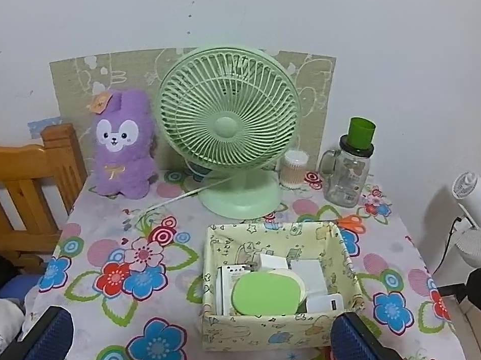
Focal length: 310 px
> To stop the purple plush rabbit at pixel (125, 126) from being pushed sideways into the green desk fan at pixel (226, 108), which side of the purple plush rabbit at pixel (125, 126) should a stopper go on, right or left, as the camera sees it?
right
> If the camera were pointing due north, would the green desk fan at pixel (226, 108) be west or east of the purple plush rabbit at pixel (125, 126)?
east
